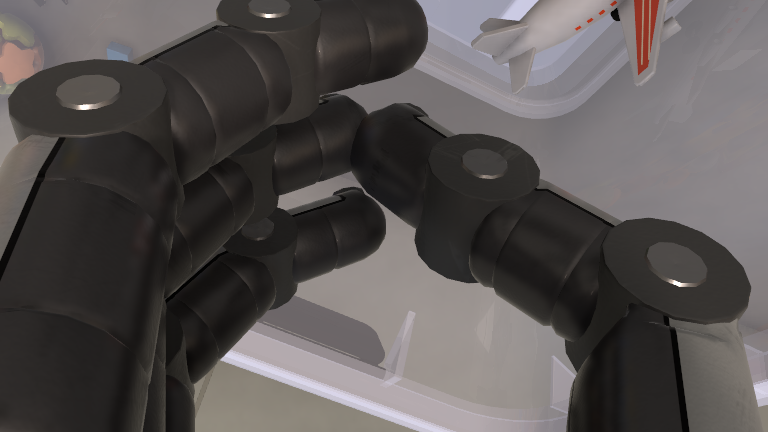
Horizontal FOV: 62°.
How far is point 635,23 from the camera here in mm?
280

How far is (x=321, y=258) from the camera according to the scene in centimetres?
13.2

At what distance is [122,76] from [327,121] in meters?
0.047

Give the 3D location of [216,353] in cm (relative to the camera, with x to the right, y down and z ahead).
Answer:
(-3.0, 2.5, 11.4)

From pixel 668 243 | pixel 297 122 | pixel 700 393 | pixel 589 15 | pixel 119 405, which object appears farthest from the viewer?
pixel 589 15

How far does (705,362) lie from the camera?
3.08 inches

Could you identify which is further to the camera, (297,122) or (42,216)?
(297,122)

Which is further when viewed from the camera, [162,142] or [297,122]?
[297,122]

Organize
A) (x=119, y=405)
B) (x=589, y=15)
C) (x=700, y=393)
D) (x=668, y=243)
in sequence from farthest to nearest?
(x=589, y=15) → (x=668, y=243) → (x=700, y=393) → (x=119, y=405)

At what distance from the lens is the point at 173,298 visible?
0.113 metres

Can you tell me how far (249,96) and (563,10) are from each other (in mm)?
236

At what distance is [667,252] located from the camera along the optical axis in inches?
3.70

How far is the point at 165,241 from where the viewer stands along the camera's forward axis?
6.8 cm

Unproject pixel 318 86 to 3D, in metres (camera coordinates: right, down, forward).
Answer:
(-0.011, -0.021, 0.104)

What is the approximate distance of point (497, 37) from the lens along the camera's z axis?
0.299 m

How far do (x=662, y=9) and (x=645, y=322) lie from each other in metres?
0.232

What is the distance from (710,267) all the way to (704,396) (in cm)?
2.5

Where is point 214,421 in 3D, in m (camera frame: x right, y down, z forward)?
(-0.116, 0.140, 0.436)

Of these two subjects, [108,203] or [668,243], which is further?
[668,243]

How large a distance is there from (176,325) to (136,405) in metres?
0.056

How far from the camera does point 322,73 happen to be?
4.03 inches

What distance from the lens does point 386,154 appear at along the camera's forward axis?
0.116 meters
